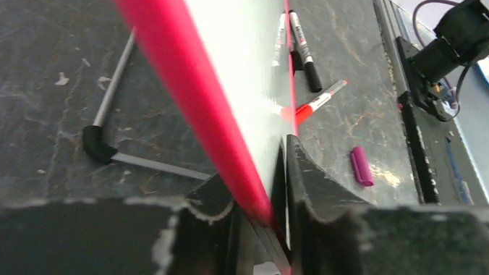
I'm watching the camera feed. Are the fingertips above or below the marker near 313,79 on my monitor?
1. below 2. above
1
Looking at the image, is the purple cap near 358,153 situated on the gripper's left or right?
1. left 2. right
2
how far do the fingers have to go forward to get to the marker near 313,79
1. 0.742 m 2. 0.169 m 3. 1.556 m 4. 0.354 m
2
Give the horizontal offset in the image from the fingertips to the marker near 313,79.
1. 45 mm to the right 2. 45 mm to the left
1
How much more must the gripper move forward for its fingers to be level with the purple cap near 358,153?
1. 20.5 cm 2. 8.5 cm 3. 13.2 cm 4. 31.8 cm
2
